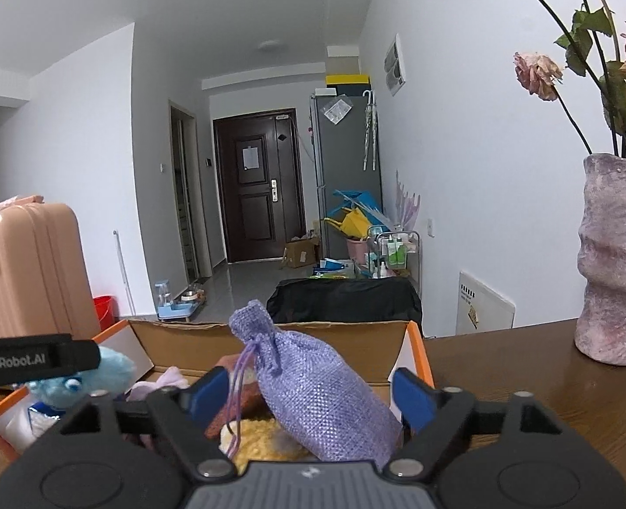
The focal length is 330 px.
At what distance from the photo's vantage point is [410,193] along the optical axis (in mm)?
1918

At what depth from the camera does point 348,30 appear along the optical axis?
266.7 cm

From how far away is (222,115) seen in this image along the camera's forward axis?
4.207 metres

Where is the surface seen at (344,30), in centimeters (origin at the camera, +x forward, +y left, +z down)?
(266.7, -31.0, -224.0)

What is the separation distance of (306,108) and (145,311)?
3319 millimetres

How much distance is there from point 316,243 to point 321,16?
264.8 cm

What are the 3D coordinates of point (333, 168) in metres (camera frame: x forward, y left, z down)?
(2.735, -0.171, -0.739)

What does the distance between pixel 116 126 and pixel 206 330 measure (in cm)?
264.2

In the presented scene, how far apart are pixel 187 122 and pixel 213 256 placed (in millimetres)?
1774

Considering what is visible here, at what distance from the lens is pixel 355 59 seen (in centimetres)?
305.5

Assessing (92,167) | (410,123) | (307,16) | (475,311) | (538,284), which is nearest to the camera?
(538,284)

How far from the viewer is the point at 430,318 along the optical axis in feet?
5.402

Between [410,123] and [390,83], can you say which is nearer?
[410,123]

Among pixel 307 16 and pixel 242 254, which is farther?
pixel 242 254

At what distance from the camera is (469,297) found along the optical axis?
1145 mm

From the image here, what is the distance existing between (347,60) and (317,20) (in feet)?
1.982

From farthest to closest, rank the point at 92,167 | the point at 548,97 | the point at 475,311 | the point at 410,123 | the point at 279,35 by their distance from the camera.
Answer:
the point at 279,35 > the point at 92,167 > the point at 410,123 > the point at 475,311 > the point at 548,97

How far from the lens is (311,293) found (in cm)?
107.1

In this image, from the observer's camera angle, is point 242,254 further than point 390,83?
Yes

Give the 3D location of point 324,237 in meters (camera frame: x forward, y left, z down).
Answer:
(2.878, -0.104, -0.147)

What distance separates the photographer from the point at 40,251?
0.913ft

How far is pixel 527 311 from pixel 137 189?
8.669 ft

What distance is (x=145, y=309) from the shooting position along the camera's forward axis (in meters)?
2.493
